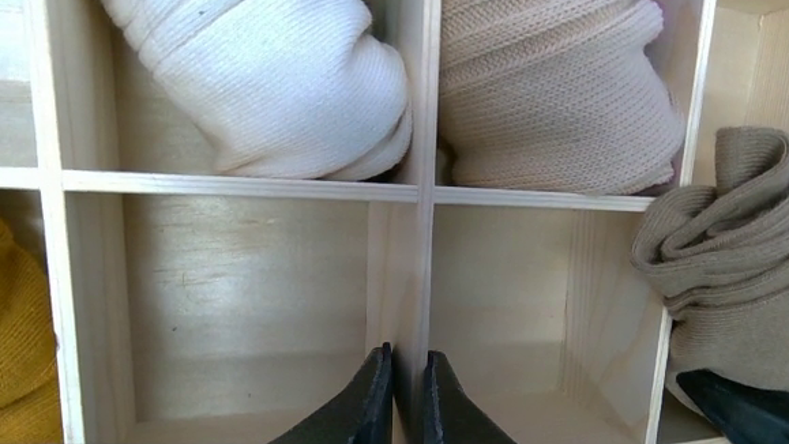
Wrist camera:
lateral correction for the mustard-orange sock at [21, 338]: Left
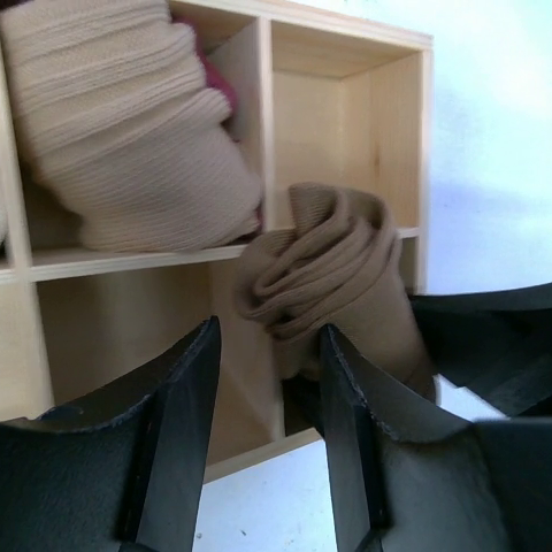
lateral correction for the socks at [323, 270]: Right
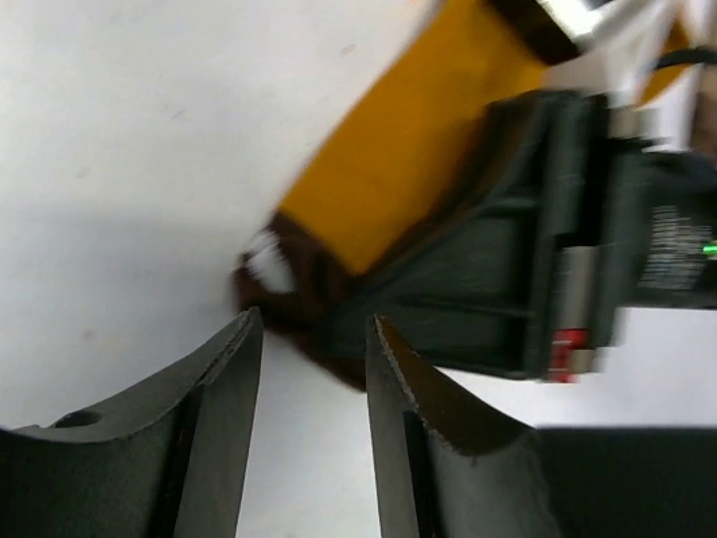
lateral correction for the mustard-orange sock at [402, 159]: Right
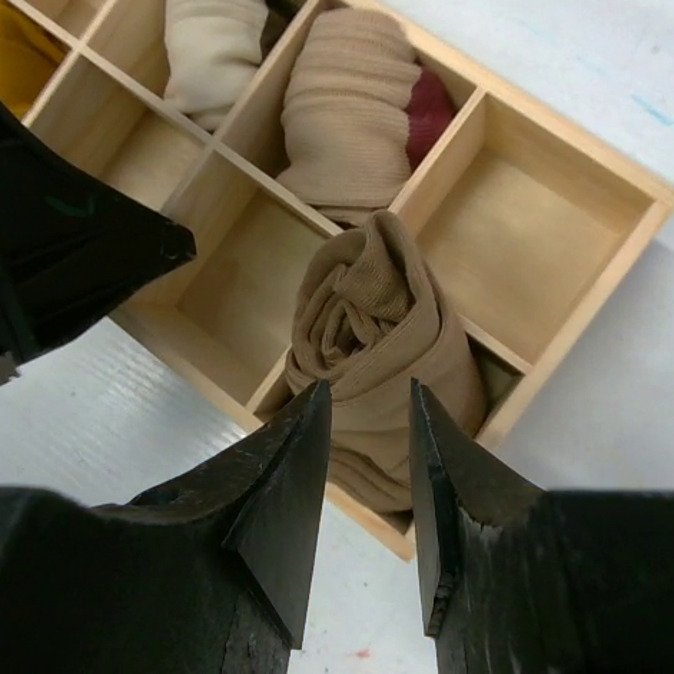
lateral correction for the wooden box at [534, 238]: Right
